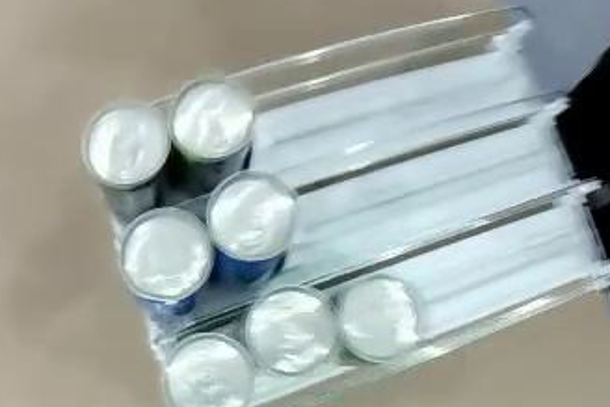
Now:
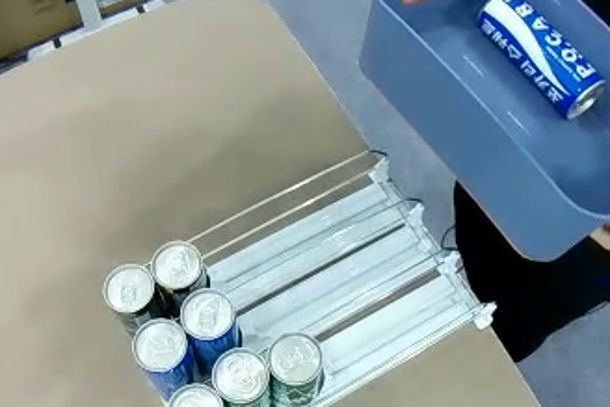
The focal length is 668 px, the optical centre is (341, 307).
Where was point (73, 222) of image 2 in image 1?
[53, 16]
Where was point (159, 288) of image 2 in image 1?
[175, 152]
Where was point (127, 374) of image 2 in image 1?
[95, 260]
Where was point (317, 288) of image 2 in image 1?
[396, 185]
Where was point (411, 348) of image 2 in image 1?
[508, 299]
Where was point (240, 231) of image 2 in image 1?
[299, 75]
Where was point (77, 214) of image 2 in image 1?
[61, 6]
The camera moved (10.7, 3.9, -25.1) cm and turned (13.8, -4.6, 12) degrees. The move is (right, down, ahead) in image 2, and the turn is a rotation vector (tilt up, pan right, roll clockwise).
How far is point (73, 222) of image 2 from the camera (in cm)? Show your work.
Match in image 1: (53, 16)
Lens distortion: too large to triangulate
Depth ~ 79.8 cm
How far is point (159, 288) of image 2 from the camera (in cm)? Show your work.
Match in image 1: (175, 152)
Lens distortion: too large to triangulate
Depth ~ 66.1 cm
